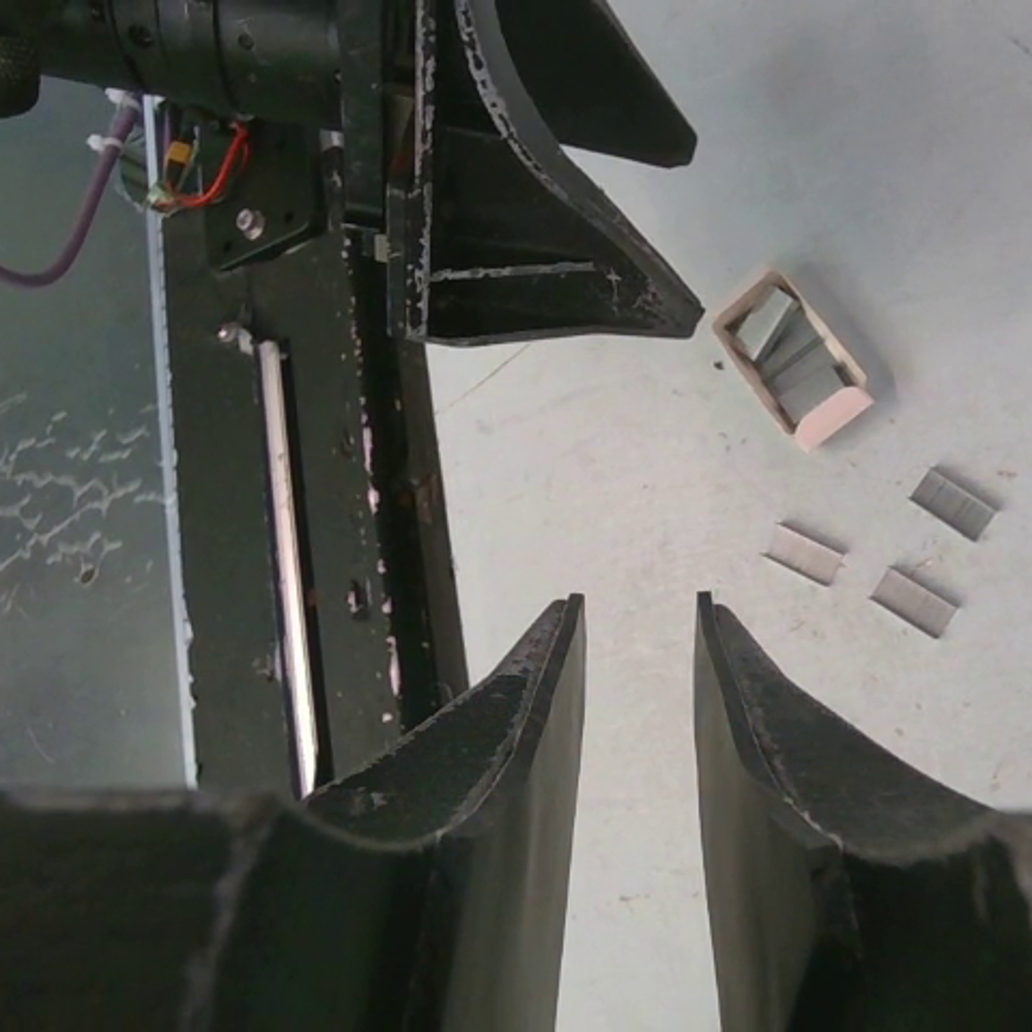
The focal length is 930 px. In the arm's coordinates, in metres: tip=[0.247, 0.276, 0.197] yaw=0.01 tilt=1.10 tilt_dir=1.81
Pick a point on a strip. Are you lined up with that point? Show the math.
Strip: pixel (914, 603)
Going straight down, the gripper lands at: (856, 643)
Gap right in the picture ≈ 0.020 m
Gap up in the picture ≈ 0.014 m
Picture right, in the arm's axes = (cos(yaw), sin(yaw)) = (cos(0.01), sin(0.01)) = (1.000, 0.010)
Picture up, in the arm's axes = (-sin(yaw), cos(yaw)) = (-0.010, 1.000)
Move = gap right × picture right + gap up × picture up = 0.020 × (1.000, 0.010) + 0.014 × (-0.010, 1.000) = (0.020, 0.014) m
Goal = tip + move = (0.247, 0.276) + (0.020, 0.014) = (0.267, 0.290) m
Length of the move = √(0.020² + 0.014²) = 0.024 m
Lined up (within 0.02 m)? 0.024 ≥ 0.02, so no
